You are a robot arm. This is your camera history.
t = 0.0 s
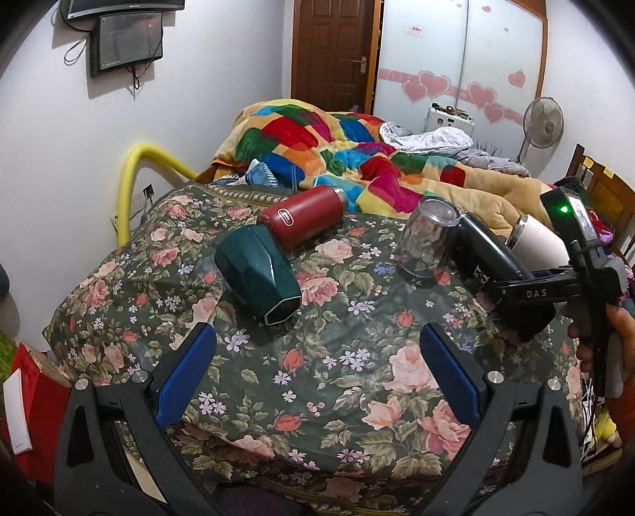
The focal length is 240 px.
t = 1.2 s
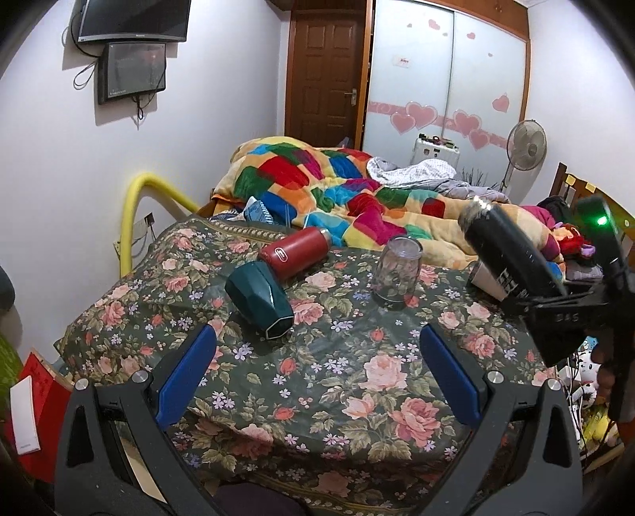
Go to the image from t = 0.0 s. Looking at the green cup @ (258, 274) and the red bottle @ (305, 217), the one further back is the red bottle.
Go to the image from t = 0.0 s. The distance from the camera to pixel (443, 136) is 83.3 centimetres.
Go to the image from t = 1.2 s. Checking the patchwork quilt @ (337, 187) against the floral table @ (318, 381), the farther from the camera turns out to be the patchwork quilt.
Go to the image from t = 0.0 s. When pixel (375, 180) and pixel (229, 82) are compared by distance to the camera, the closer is pixel (375, 180).
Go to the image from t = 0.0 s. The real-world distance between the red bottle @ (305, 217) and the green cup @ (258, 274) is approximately 11.1 centimetres.
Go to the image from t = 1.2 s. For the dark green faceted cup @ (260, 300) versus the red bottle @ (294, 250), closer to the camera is the dark green faceted cup.
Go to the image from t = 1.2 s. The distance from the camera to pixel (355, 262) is 42.6 centimetres.
